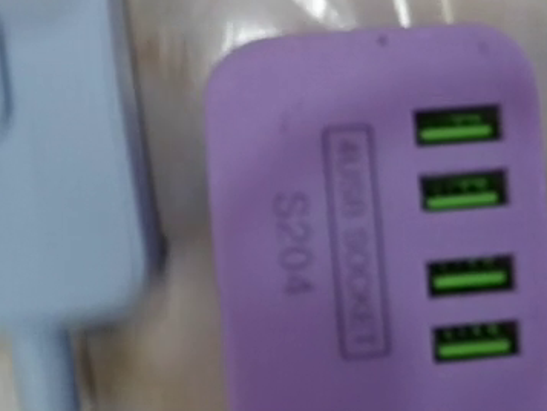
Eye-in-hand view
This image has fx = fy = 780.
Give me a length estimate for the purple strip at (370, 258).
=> 0.032 metres.
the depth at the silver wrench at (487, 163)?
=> No silver wrench in view.
